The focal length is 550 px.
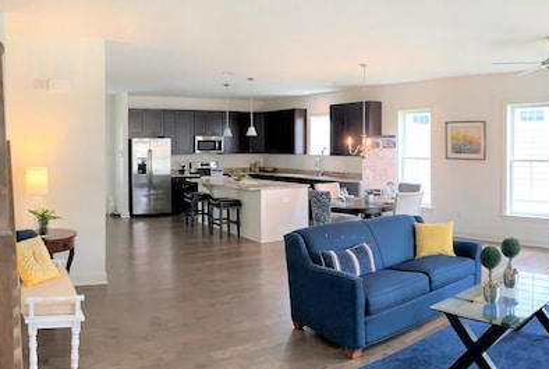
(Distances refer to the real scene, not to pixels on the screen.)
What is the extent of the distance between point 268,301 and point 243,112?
845 cm

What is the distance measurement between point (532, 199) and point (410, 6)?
4.85 meters

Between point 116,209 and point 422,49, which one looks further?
point 116,209

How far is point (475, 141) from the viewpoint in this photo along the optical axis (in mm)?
8491

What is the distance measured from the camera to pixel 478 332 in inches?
167

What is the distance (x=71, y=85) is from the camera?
5710 mm

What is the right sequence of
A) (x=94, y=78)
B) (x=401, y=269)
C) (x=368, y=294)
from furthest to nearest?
(x=94, y=78) > (x=401, y=269) > (x=368, y=294)

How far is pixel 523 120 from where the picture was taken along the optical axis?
808 cm

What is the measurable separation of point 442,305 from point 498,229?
517cm

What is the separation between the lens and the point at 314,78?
888 cm

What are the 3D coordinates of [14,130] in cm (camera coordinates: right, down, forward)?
(-257, -53, 555)

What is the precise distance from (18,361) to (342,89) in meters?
8.67

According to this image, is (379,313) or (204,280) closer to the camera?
(379,313)

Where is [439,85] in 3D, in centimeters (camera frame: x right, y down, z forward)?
(269, -161, 892)

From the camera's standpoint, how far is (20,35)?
5485 millimetres

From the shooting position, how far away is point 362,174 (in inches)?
406

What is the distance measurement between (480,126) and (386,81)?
1.71m

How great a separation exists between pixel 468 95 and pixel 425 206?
195 centimetres

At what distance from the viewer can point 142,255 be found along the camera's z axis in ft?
25.0

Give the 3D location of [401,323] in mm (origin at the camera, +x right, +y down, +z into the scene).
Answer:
(1002, 1093, 4262)

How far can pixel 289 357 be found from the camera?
155 inches

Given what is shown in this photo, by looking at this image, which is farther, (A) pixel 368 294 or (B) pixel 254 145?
(B) pixel 254 145

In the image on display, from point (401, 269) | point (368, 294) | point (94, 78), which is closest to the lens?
point (368, 294)
